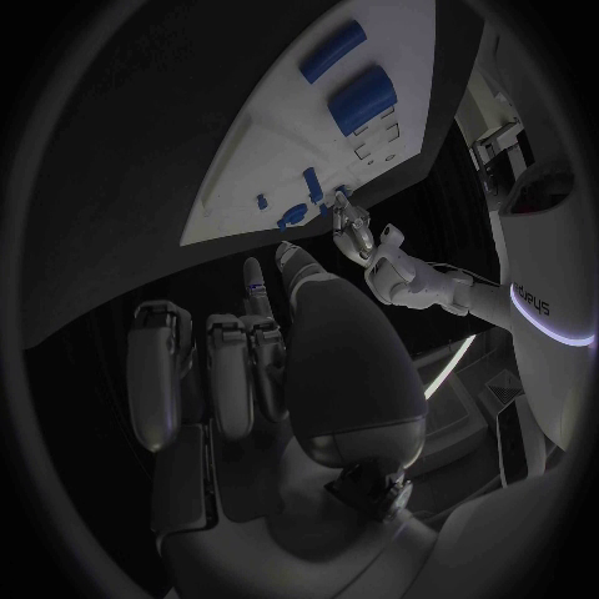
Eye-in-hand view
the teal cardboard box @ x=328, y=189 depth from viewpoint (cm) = Teal cardboard box not found.
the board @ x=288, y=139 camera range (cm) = 13.4
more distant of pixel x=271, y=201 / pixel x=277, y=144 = pixel x=271, y=201
